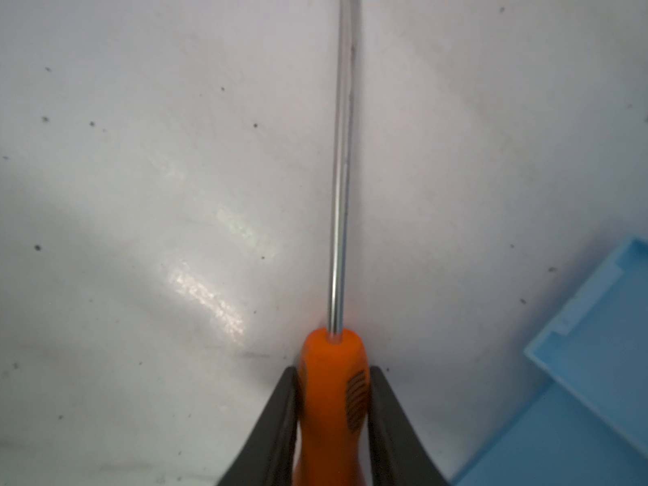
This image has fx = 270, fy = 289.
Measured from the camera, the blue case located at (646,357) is 73 mm away.
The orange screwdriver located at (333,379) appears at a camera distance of 80 mm.
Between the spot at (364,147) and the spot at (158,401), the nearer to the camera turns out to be the spot at (364,147).
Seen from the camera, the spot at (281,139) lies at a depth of 81 mm.
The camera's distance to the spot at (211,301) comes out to 94 mm.
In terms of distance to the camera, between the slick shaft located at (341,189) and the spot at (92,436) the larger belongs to the spot at (92,436).
